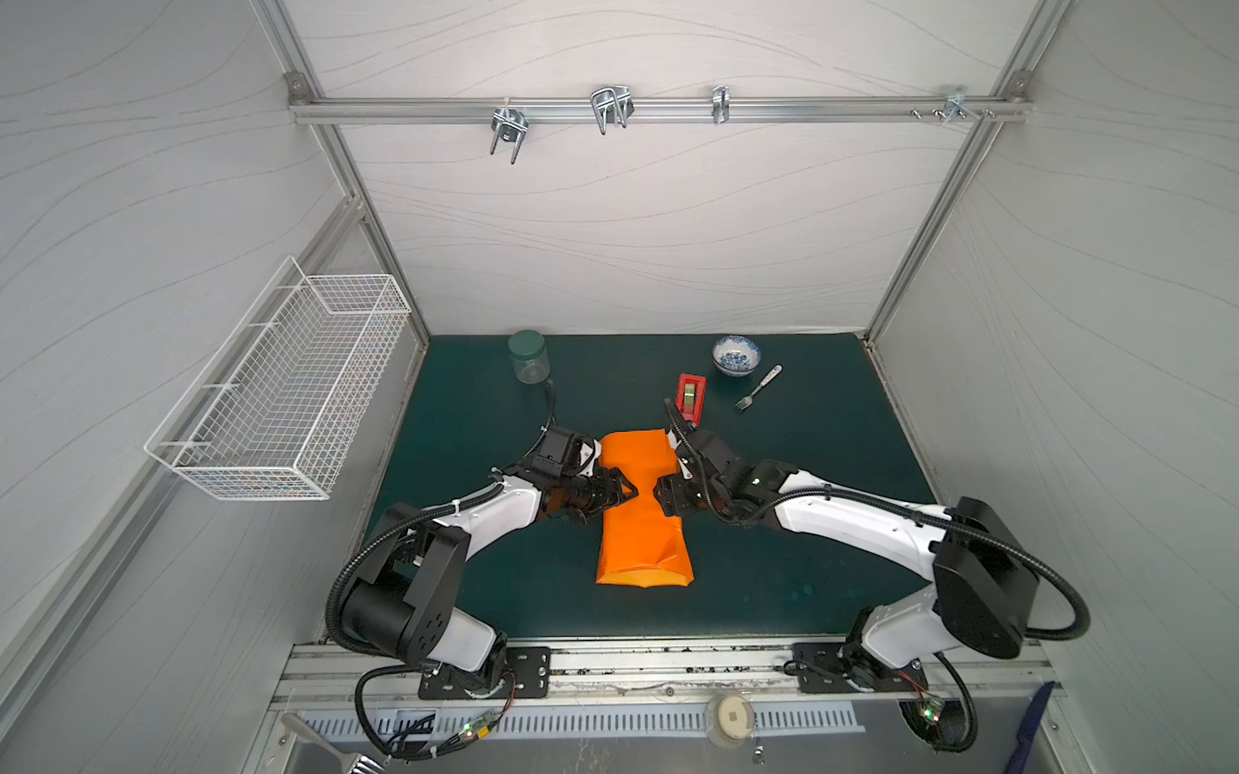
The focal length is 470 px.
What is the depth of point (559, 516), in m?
0.760
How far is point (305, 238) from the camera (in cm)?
83.5
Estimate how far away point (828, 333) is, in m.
1.261
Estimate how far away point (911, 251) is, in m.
1.077
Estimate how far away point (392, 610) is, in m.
0.442
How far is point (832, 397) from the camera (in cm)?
114.0
